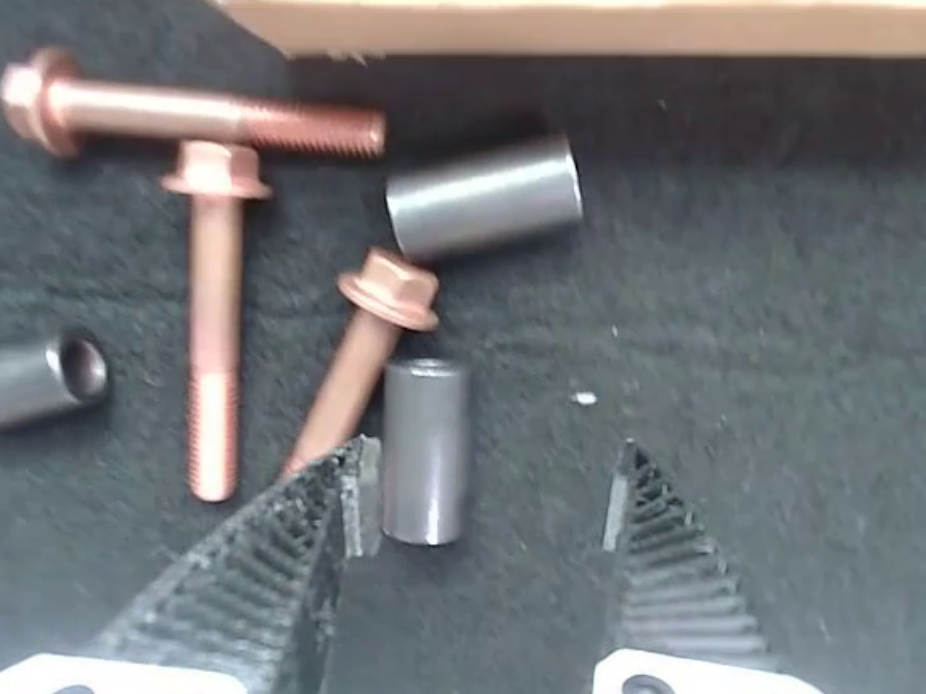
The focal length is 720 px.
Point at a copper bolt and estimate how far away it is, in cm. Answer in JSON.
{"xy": [52, 106], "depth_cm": 15.0}
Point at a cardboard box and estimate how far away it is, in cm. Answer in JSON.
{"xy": [309, 12], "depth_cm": 11.7}
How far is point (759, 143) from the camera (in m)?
0.144
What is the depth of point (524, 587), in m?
0.167
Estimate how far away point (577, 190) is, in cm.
13.8
